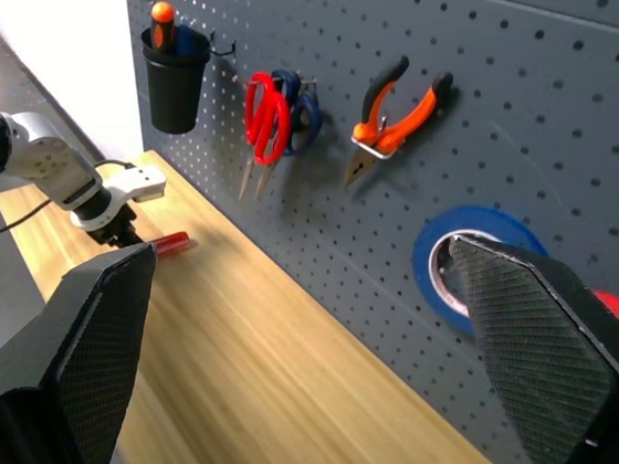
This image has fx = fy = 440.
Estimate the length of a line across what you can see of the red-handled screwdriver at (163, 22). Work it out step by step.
Real span ≈ 5.6 cm
Opposite edges: (163, 1), (163, 52)
Apparent span = 52 - 1 = 51 px
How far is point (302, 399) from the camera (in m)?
0.481
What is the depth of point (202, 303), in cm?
57.5
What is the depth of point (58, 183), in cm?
45.6
